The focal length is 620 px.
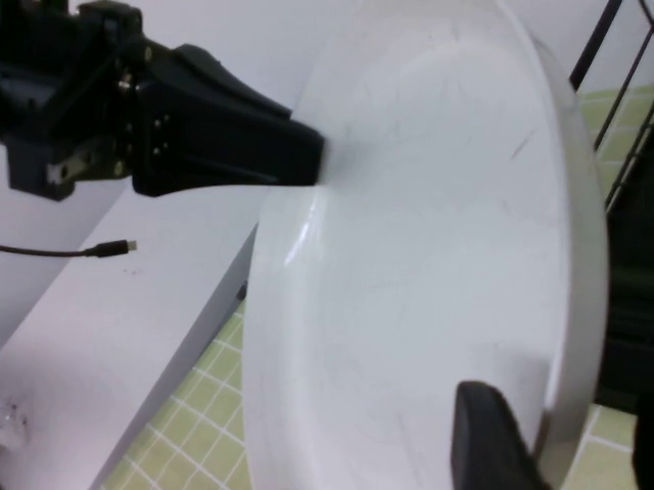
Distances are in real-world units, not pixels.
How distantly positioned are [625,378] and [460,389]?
328mm

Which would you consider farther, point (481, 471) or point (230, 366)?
point (230, 366)

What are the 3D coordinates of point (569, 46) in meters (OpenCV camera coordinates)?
(0.212, -0.184, 0.544)

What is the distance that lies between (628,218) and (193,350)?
491 mm

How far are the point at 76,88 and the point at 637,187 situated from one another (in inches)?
15.20

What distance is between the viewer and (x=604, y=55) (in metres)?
0.536

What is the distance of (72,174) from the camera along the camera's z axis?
9.15 inches

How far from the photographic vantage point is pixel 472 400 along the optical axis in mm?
105

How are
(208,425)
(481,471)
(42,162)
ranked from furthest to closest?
(208,425) > (42,162) > (481,471)

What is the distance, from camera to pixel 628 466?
1.230ft

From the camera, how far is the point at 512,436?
0.306 feet

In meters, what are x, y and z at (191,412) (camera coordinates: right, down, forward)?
(-0.146, 0.169, 0.678)

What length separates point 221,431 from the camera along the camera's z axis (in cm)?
62.8

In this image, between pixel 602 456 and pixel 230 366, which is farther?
pixel 230 366

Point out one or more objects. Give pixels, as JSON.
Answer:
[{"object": "large white plate", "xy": [429, 255]}]

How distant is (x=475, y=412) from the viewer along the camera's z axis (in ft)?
0.330

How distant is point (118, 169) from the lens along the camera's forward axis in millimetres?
252
